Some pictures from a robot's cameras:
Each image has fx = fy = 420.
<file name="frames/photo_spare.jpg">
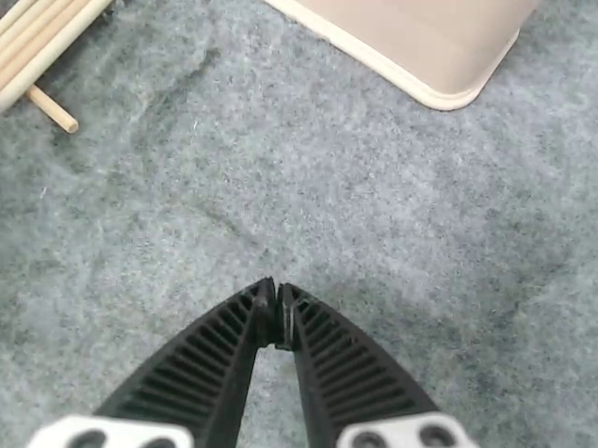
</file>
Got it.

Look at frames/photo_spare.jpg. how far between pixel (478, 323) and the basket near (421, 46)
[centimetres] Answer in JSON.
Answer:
{"estimate_cm": 10.9}
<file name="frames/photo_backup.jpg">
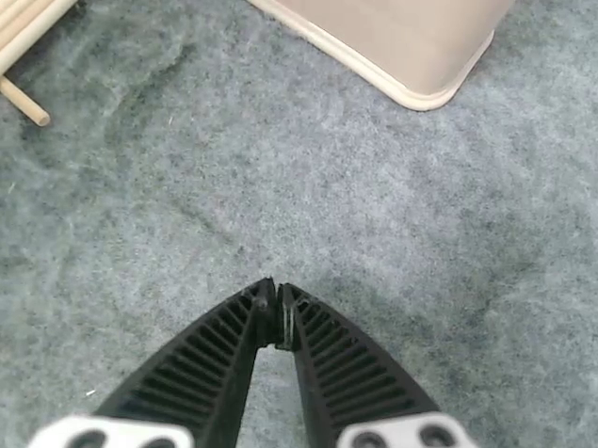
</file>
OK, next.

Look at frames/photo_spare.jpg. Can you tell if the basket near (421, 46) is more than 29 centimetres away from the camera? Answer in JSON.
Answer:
{"estimate": false}
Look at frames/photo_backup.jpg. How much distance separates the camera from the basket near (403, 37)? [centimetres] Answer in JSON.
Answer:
{"estimate_cm": 16.3}
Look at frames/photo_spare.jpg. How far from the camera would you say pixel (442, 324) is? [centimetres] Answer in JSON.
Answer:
{"estimate_cm": 15.7}
